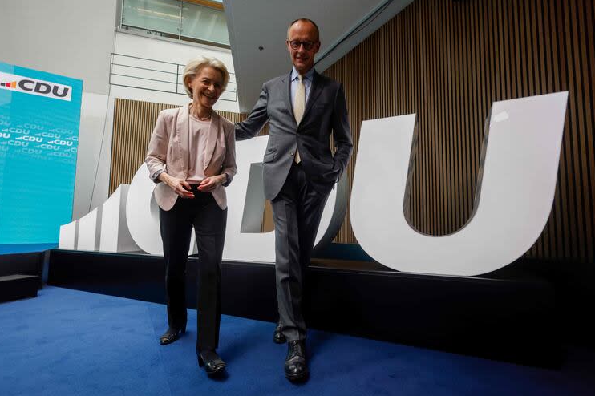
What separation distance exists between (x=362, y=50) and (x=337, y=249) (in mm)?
2808

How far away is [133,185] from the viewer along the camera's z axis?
3.09 meters

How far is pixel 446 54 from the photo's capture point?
322cm

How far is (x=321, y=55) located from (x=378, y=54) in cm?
113

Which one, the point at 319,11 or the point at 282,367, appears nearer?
the point at 282,367

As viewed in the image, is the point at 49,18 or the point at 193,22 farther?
the point at 193,22

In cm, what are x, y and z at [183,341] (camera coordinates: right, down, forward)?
(-62, 78, 173)

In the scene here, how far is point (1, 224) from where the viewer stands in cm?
392

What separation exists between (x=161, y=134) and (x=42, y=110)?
4.06 metres

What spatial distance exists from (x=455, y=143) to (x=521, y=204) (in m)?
1.65

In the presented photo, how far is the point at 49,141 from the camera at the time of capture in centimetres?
435

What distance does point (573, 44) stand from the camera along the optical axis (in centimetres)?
219

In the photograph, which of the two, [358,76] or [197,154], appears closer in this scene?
[197,154]

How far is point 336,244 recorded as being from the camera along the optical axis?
14.4ft

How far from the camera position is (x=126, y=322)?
82.0 inches

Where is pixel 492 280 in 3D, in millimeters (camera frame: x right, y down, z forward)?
(951, 404, 1531)

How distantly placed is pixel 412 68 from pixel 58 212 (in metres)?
4.98

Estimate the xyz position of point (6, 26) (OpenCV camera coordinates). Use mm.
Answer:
(-4961, -2937, 5404)

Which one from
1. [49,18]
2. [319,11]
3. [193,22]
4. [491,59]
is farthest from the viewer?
[193,22]

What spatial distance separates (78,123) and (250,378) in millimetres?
4866

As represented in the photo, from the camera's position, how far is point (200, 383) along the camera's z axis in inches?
49.1

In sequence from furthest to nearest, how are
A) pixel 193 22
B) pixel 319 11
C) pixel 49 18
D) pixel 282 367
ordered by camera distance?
pixel 193 22 > pixel 49 18 > pixel 319 11 > pixel 282 367

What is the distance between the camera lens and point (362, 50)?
4440 mm
